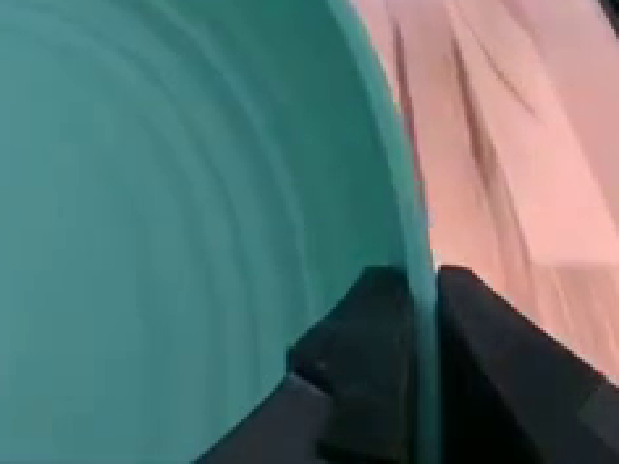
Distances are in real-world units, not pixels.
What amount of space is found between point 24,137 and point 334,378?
0.345 feet

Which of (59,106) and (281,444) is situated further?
(59,106)

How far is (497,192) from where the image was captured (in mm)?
389

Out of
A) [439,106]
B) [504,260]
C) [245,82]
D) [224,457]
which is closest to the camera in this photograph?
[224,457]

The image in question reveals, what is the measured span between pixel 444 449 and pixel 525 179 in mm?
324

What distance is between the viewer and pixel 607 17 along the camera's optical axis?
0.508 m

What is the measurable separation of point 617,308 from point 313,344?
299 mm

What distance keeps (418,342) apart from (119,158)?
82mm

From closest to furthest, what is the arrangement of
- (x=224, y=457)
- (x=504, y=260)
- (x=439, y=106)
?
(x=224, y=457) < (x=504, y=260) < (x=439, y=106)

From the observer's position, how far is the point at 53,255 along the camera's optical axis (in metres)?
0.156

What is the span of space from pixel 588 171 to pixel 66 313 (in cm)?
31.4

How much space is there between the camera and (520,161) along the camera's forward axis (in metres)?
0.406

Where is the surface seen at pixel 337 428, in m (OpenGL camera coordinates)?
(0.002, -0.015, -0.066)

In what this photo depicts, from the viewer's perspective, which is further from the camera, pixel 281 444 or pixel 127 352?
pixel 127 352

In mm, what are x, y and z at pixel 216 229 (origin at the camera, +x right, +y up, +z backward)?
(-16, 1, -143)

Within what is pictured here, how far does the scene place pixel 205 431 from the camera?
0.452 ft

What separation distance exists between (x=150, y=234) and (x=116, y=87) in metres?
0.028

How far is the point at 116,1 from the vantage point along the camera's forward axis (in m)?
0.152

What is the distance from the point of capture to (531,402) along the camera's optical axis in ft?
0.229

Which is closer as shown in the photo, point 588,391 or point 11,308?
point 588,391

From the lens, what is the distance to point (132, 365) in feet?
0.487

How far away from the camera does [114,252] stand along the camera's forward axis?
0.152 m

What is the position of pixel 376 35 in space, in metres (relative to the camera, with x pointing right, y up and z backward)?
(0.037, 0.108, -0.459)
